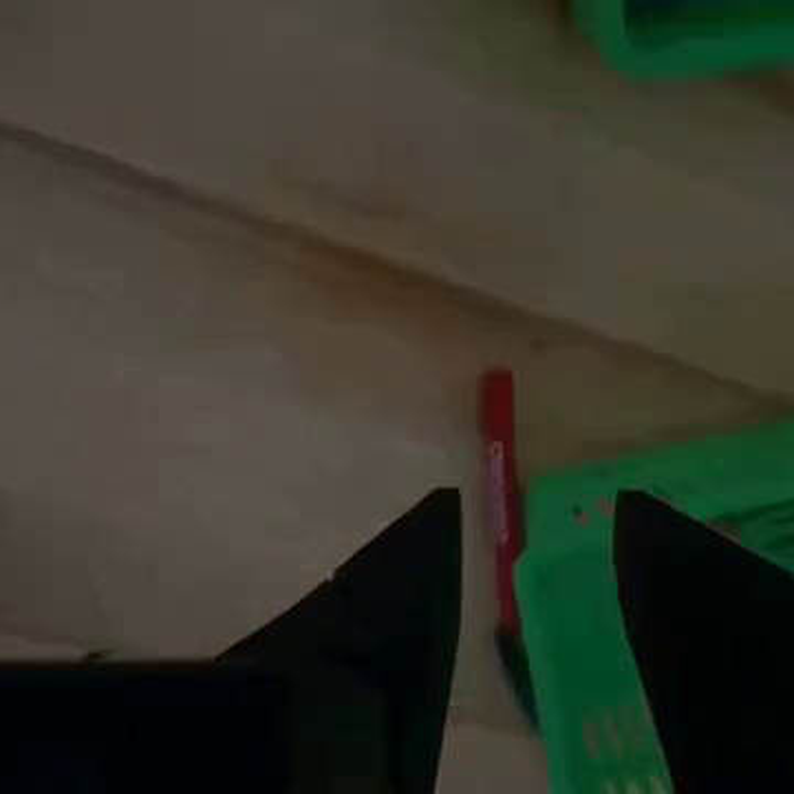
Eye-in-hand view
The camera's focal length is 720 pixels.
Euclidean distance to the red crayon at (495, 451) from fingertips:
0.101 m
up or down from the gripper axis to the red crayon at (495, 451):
down
